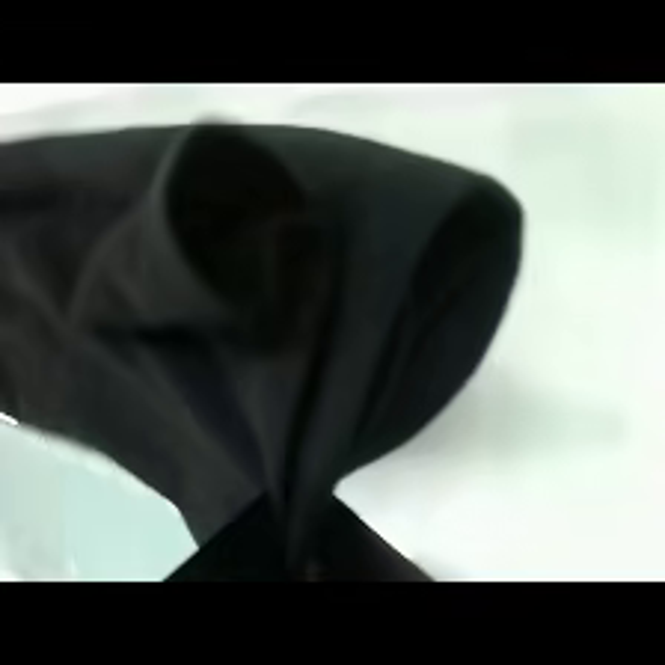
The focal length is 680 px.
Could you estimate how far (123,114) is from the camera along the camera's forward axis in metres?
0.291

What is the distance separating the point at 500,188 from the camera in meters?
0.202

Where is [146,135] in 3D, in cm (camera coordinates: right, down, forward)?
(-5.9, -9.8, 28.5)

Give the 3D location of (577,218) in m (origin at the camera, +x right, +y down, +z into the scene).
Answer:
(0.081, -0.042, 0.190)

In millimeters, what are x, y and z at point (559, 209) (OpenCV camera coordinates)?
(77, -45, 193)

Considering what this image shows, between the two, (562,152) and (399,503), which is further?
(399,503)

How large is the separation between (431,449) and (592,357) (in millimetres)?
69

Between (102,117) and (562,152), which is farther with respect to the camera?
(102,117)

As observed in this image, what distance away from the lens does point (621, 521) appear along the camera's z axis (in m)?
0.212

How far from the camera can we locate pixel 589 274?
0.633 feet

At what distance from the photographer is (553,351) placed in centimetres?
20.8

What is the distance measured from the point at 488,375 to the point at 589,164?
7.2 centimetres

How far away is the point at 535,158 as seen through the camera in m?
0.192

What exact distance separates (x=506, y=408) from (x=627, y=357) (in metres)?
0.042

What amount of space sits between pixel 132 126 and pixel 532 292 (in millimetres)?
182

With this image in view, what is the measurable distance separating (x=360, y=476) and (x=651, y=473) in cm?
10.7

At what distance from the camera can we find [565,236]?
194 mm

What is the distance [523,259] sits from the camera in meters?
0.205

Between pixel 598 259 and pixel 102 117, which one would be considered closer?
pixel 598 259

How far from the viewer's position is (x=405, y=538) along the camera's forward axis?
0.269m
